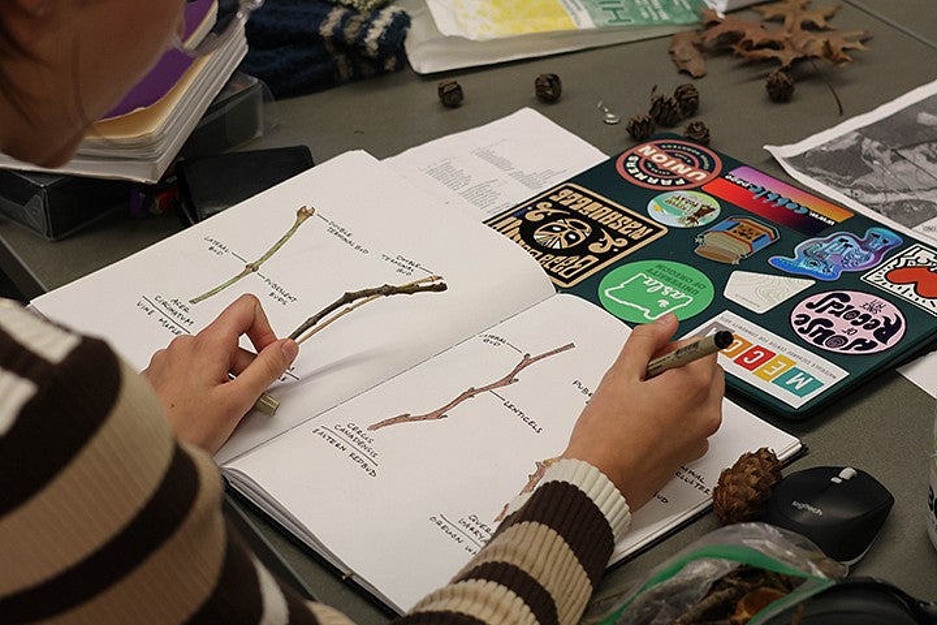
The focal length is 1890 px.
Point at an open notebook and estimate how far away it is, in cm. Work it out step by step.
Location: (392, 371)
Opposite edges: (121, 262), (704, 507)
Size in the image = sqrt((704 - 121)**2 + (507 - 262)**2) = 632 px
Actual size ~ 42.6 cm
Depth = focal length * actual size / size in the image = 1890 * 42.6 / 632 = 127.4 cm
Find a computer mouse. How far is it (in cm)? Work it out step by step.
Location: (832, 509)
Opposite edges: (769, 498), (884, 520)
Size in the image = sqrt((884 - 769)**2 + (520 - 498)**2) = 117 px
Actual size ~ 7.0 cm
Depth = focal length * actual size / size in the image = 1890 * 7.0 / 117 = 113.1 cm
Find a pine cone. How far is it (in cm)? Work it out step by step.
Location: (746, 487)
Opposite edges: (721, 520), (773, 452)
Size in the image = sqrt((773 - 721)**2 + (520 - 452)**2) = 86 px
Actual size ~ 5.2 cm
Depth = focal length * actual size / size in the image = 1890 * 5.2 / 86 = 114.3 cm
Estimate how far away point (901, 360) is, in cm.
128.3
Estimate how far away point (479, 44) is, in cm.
168.5
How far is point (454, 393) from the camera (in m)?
1.25
